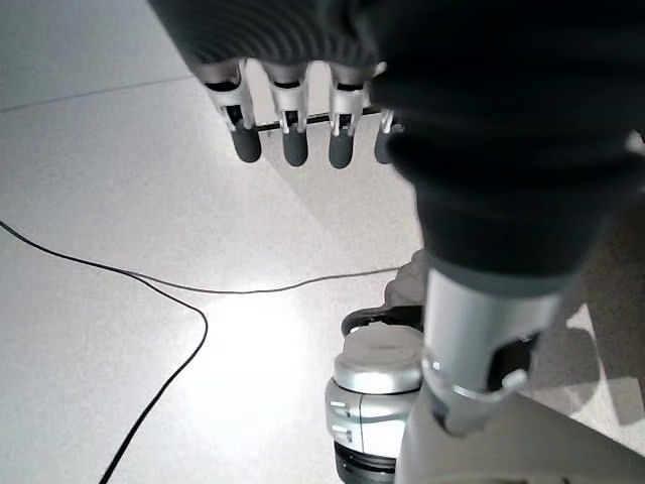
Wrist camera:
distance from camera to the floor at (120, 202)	672 mm
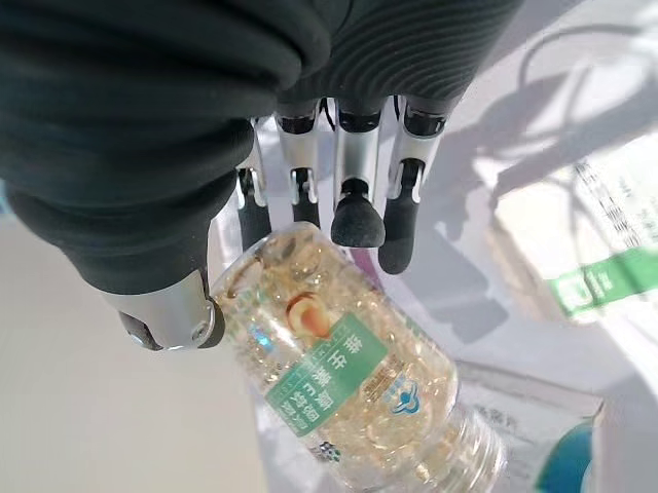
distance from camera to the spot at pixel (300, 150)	131 mm
